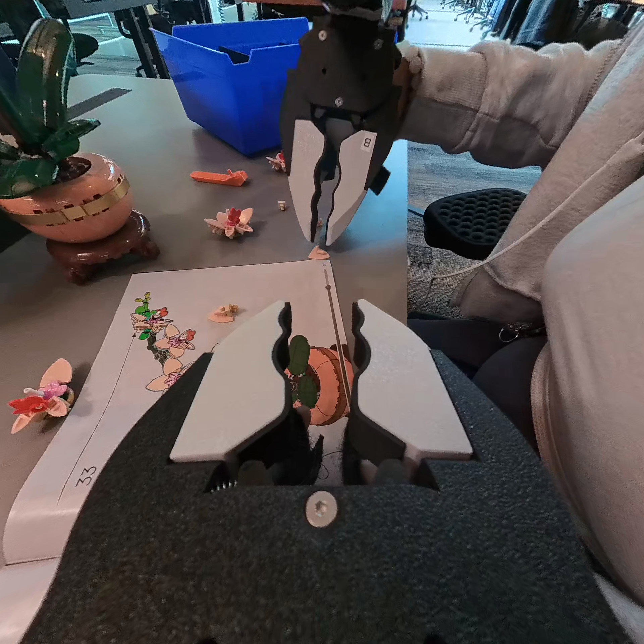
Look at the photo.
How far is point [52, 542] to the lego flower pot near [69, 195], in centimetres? about 20.5 centimeters
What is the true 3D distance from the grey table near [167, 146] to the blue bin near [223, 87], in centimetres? about 14.4 centimeters
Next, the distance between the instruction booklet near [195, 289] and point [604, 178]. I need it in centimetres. about 32.1 centimeters
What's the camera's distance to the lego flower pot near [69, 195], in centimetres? about 18.6 centimeters
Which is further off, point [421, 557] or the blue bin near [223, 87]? the blue bin near [223, 87]
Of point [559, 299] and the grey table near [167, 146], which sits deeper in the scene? the grey table near [167, 146]
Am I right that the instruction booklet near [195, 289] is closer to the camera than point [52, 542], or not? no
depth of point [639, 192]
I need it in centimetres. about 15.6 centimeters
